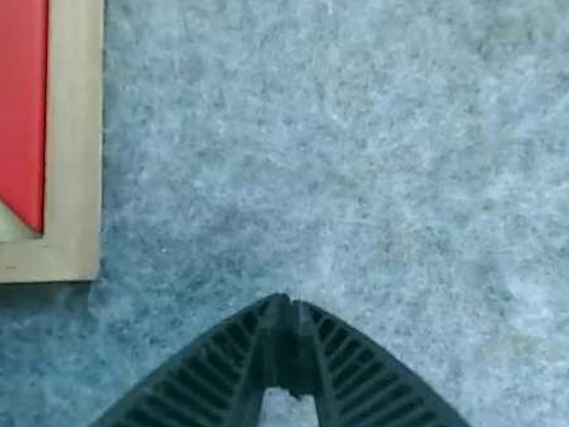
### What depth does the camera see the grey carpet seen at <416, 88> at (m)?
0.143

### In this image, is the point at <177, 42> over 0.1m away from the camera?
Yes.

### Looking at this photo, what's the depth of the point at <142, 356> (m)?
0.138

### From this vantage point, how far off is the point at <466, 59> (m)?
0.143

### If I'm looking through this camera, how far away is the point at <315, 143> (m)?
0.142

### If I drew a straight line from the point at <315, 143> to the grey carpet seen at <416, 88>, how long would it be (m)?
0.029

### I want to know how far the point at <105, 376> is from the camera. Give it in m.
0.138

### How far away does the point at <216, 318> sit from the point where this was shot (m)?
0.139

